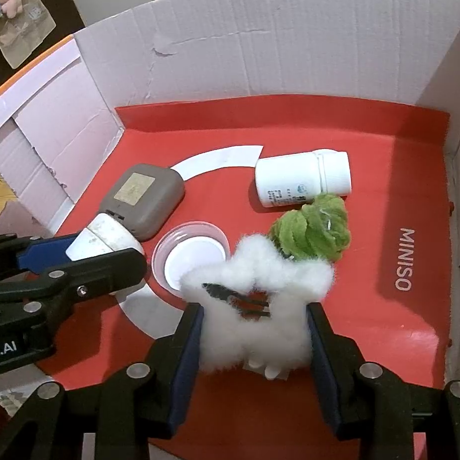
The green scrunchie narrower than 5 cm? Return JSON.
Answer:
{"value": true}
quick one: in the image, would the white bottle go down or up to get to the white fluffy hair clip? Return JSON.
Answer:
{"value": "down"}
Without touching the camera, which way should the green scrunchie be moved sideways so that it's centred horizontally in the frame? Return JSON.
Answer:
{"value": "left"}
